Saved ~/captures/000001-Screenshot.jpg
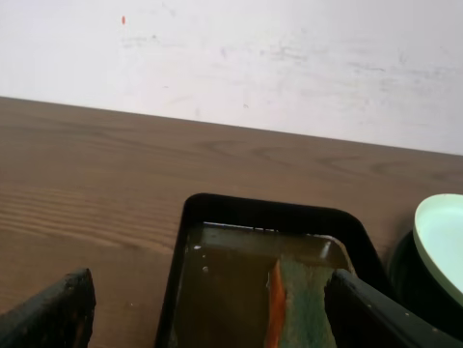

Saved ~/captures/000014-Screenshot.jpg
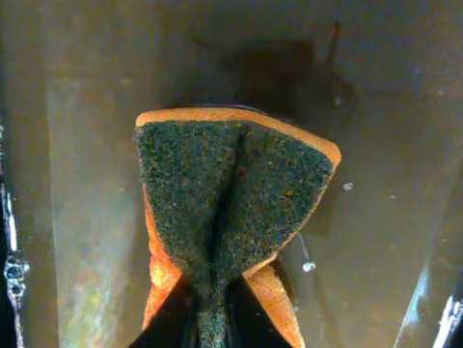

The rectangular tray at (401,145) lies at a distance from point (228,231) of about 63 mm.
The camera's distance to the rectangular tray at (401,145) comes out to 101 mm.
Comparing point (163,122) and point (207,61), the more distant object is point (207,61).
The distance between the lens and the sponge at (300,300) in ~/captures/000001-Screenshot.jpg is 254 mm.
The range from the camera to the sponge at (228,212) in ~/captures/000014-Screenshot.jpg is 79 mm.
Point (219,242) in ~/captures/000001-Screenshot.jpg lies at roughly 331 mm from the camera.
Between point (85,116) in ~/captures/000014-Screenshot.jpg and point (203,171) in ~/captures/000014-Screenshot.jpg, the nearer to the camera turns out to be point (203,171) in ~/captures/000014-Screenshot.jpg.
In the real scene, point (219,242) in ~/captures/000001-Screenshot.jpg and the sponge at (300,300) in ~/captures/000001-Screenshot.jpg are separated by 107 mm, point to point.
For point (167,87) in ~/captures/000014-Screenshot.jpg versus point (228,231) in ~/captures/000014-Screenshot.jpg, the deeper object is point (167,87) in ~/captures/000014-Screenshot.jpg.
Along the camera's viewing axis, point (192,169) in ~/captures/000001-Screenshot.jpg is 459 mm out.
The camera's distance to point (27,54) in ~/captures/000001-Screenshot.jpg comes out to 554 mm.
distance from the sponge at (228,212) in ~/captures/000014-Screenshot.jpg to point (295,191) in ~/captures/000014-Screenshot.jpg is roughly 17 mm
